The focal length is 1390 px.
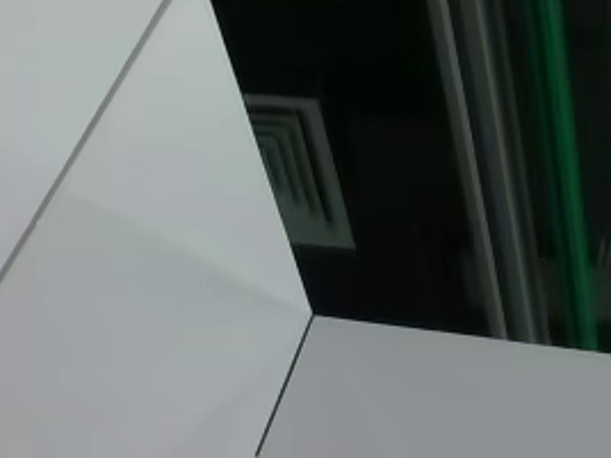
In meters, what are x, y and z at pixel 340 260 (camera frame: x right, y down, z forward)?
(0.083, 0.075, 3.239)

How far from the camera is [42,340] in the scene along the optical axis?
808 mm

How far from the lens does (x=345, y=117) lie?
2897 mm

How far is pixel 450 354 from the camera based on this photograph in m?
1.156

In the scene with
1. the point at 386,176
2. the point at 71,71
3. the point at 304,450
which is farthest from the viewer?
the point at 386,176

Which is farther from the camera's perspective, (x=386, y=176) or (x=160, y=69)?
(x=386, y=176)

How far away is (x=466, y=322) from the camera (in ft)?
10.603

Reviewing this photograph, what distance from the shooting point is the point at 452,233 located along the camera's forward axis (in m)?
3.028

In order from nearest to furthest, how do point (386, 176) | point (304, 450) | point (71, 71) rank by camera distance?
1. point (71, 71)
2. point (304, 450)
3. point (386, 176)

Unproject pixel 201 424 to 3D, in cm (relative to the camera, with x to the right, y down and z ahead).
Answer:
(-7.6, 14.3, 101.6)

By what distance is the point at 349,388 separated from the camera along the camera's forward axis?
1146 millimetres

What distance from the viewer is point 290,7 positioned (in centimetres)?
274.8

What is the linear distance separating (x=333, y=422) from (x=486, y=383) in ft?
0.420

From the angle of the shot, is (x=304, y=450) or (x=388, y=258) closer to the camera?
(x=304, y=450)

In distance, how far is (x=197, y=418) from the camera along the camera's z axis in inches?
39.65

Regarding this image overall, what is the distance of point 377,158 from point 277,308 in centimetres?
182.8

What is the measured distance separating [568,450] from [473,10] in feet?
4.742

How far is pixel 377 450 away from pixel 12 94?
46.8 cm

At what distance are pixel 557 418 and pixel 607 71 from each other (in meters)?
1.825

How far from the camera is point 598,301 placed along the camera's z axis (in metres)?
3.248

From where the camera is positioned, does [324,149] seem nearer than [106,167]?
No

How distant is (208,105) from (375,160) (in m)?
1.981

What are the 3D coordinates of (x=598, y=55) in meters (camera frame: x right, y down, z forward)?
(0.582, -0.345, 2.750)
